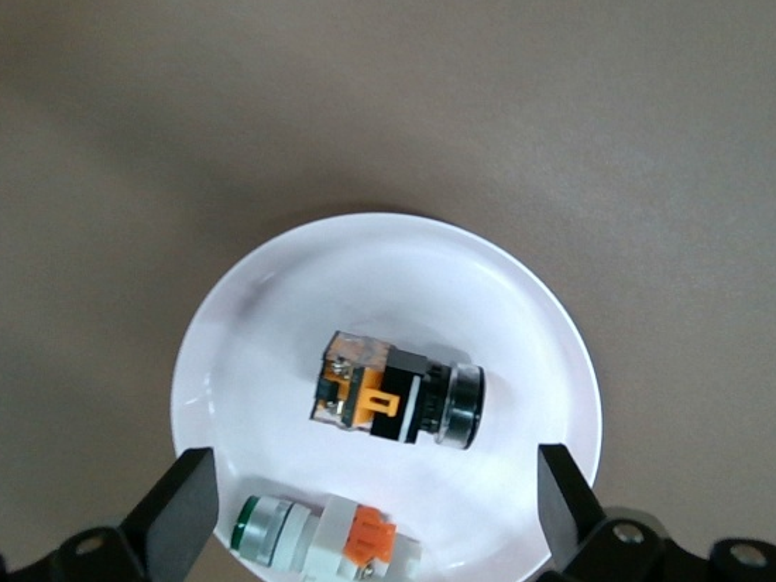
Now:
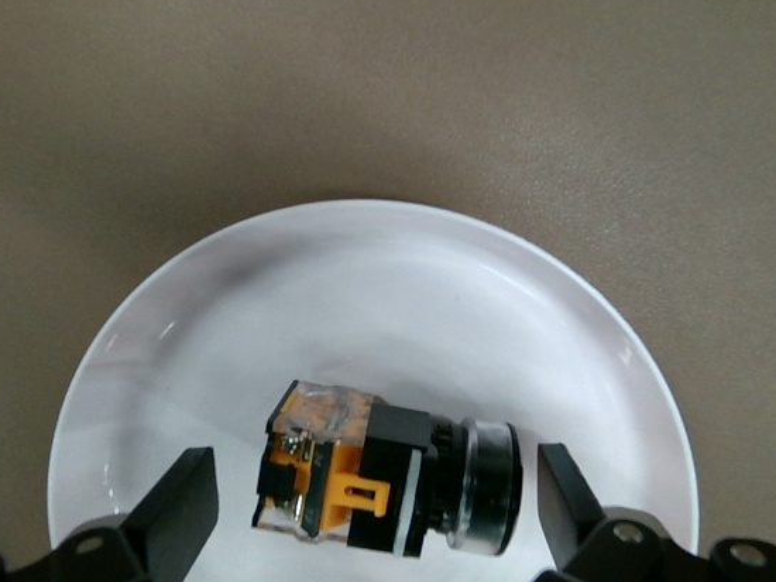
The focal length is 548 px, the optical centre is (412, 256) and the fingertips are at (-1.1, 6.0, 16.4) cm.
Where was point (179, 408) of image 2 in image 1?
[256, 346]
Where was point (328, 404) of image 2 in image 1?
[359, 346]
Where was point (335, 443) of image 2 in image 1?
[365, 368]
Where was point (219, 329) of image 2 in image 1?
[286, 294]
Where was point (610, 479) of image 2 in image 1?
[543, 406]
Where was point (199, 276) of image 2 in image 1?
[276, 258]
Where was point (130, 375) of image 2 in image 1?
[225, 322]
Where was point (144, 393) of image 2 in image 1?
[233, 336]
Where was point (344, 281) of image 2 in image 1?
[374, 266]
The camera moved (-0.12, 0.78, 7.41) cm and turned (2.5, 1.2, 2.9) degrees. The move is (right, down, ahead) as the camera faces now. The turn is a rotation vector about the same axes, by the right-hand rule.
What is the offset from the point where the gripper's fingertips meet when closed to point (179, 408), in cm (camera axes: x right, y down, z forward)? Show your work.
In image 1: (256, 346)
Lens distortion: small
Without the rotation = (256, 346) rotated by (-2.5, -1.2, -2.9) degrees = (248, 380)
Shift in x = 248 - 179 = 69 px
Pixels from centre = 248 - 412 = -164 px
Depth = (focal length * move right - pixels from centre * move ahead) / shift = (548 * (-0.12) - (-164) * 7.41) / 69 = (-65.76 - (-1215.24)) / 69 = 1149.48 / 69 = 16.7 cm
Right of the camera = (x - centre x) * depth / focal length = (179 - 412) * 16.7 / 548 = -7.1 cm
Down from the camera = (y - centre y) * depth / focal length = (408 - 256) * 16.7 / 548 = 4.6 cm
From the fingertips = (right, down, depth) - fingertips = (-7.1, 4.6, 16.7) - (-1.1, 6.0, 16.4) = (-6.0, -1.4, 0.3) cm
If I closed now, would that point be between the fingertips? no
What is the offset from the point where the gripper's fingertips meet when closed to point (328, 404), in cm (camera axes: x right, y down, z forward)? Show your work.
In image 1: (359, 346)
Lens distortion: small
Without the rotation = (359, 346) rotated by (-2.5, -1.2, -2.9) degrees = (352, 374)
Shift in y = 374 - 404 = -30 px
Pixels from centre = 374 - 256 = 118 px
Depth = (focal length * move down - pixels from centre * move ahead) / shift = (548 * 0.78 - 118 * 7.41) / (-30) = (427.44 - 874.38) / (-30) = -446.94 / (-30) = 14.9 cm
Right of the camera = (x - centre x) * depth / focal length = (328 - 412) * 14.9 / 548 = -2.3 cm
Down from the camera = (y - centre y) * depth / focal length = (404 - 256) * 14.9 / 548 = 4.0 cm
From the fingertips = (right, down, depth) - fingertips = (-2.3, 4.0, 14.9) - (-1.1, 6.0, 16.4) = (-1.2, -2.0, -1.5) cm
If I closed now, would that point be between the fingertips? no
